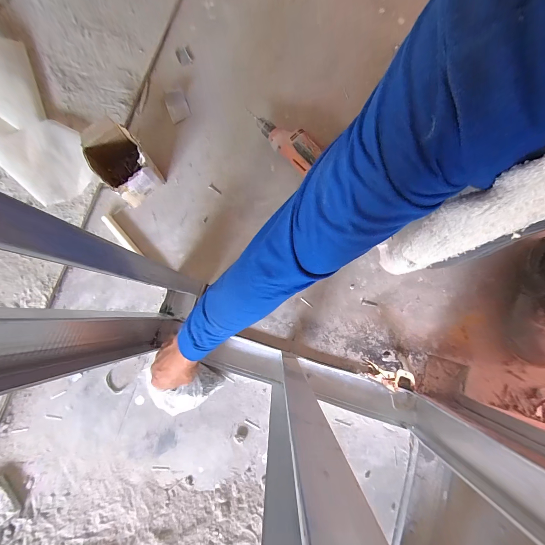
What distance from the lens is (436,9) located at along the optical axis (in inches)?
5.90

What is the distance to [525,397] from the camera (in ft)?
1.917

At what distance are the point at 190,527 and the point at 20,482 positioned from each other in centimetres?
36.6

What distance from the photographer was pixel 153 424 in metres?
0.584

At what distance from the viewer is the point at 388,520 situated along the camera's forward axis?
542mm

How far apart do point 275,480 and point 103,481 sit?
55.8 centimetres

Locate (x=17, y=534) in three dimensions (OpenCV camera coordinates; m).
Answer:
(-0.511, 0.526, 0.544)

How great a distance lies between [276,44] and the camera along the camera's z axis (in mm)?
807

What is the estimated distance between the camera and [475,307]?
599mm

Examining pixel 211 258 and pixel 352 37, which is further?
pixel 352 37

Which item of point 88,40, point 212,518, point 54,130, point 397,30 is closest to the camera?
point 212,518

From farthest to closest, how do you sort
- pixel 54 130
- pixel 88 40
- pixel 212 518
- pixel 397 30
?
pixel 397 30 > pixel 88 40 > pixel 54 130 > pixel 212 518

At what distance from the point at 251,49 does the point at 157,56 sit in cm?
26.6

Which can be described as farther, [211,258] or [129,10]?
[129,10]

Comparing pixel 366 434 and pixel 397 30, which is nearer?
pixel 366 434

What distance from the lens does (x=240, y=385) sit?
0.592 meters

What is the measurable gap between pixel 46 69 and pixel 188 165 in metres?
0.451

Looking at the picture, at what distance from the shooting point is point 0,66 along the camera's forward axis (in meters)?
0.676

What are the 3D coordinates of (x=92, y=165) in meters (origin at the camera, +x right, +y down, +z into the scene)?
(-0.398, -0.238, 0.602)

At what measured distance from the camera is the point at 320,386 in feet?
1.990

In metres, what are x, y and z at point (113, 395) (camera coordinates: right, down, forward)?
(-0.345, 0.268, 0.590)

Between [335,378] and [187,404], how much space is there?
0.322 meters

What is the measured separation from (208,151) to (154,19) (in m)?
0.375
